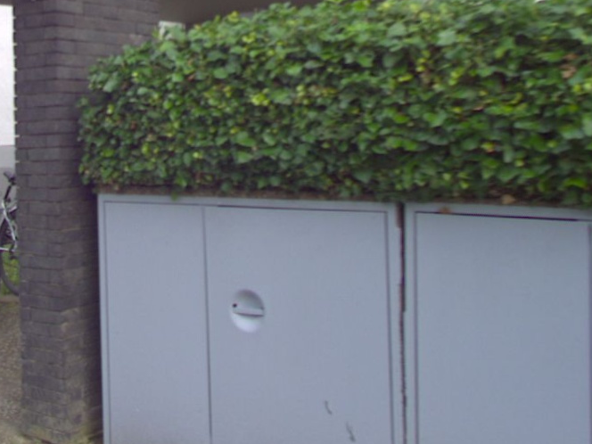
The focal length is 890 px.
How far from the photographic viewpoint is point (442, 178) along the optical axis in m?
3.02

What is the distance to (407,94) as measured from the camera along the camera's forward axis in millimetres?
3023

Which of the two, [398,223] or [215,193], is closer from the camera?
[398,223]

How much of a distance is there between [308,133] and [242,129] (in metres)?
0.28

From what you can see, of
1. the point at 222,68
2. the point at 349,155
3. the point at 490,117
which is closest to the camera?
the point at 490,117

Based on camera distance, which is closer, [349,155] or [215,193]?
[349,155]

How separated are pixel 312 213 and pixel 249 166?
27 centimetres

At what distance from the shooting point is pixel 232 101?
332 cm

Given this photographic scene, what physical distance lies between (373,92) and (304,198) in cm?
46

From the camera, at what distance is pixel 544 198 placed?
117 inches

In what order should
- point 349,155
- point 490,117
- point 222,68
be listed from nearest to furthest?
point 490,117 < point 349,155 < point 222,68

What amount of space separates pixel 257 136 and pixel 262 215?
19.6 inches

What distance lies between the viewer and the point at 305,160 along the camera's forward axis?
3.20m

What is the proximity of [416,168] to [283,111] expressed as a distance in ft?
1.61

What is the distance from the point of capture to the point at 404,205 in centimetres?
314

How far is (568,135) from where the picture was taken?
2.83 m

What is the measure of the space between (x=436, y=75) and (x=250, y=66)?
68 cm

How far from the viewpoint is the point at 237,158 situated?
132 inches

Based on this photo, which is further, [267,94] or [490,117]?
[267,94]

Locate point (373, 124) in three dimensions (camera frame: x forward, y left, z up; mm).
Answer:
(3099, -243, 316)

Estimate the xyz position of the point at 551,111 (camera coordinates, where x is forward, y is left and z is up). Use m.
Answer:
(2.83, -0.71, 0.32)

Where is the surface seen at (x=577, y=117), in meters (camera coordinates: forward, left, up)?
(2.78, -0.76, 0.29)

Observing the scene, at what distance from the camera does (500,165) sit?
2.97 metres
